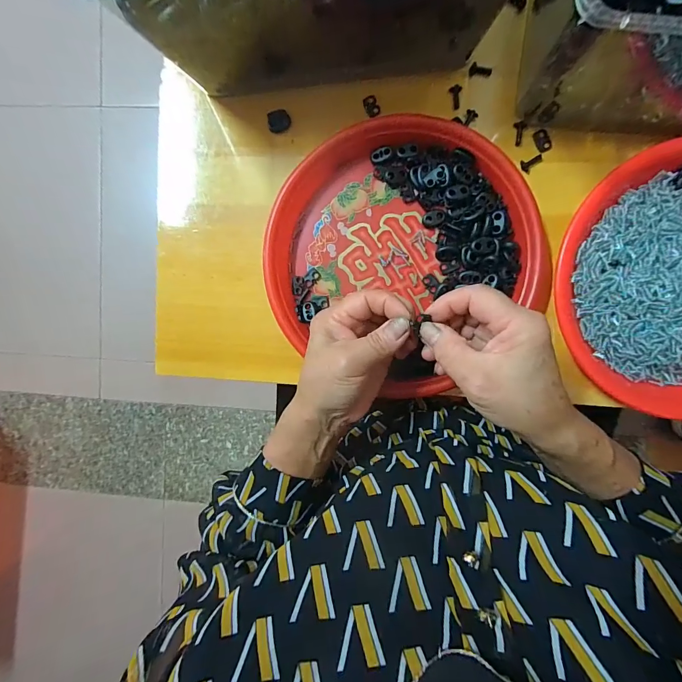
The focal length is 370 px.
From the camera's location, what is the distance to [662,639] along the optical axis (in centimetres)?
16.5

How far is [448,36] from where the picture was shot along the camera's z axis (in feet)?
1.041

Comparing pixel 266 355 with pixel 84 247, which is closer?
pixel 266 355

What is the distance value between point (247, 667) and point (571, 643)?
0.490 feet

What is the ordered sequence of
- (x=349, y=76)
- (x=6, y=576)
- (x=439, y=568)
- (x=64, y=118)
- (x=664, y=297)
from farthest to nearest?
(x=6, y=576) > (x=64, y=118) > (x=349, y=76) > (x=664, y=297) > (x=439, y=568)

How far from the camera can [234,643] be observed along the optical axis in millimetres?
182

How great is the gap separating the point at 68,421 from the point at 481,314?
1.097 metres

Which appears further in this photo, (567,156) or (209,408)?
(209,408)

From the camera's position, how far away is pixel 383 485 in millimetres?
237

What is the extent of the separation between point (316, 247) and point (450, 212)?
0.414 feet

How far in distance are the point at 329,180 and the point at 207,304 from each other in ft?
0.548

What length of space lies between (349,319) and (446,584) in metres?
0.175

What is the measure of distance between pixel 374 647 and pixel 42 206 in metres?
1.358

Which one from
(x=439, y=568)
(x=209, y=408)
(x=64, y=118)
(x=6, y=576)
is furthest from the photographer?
(x=6, y=576)

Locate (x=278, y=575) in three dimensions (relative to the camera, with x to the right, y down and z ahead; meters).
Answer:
(-0.035, 0.130, 0.204)

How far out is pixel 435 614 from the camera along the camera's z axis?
18.6 centimetres

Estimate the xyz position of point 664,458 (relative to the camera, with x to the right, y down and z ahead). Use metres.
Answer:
(0.698, 0.253, 0.793)

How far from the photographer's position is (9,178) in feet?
3.336

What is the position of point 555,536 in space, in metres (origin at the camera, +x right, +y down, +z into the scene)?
(0.118, 0.107, 0.202)

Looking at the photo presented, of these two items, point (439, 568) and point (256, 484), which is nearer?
point (439, 568)

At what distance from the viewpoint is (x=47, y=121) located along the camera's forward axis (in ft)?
3.332

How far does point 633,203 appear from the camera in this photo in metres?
0.311

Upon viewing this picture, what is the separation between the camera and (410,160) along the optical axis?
0.330 m
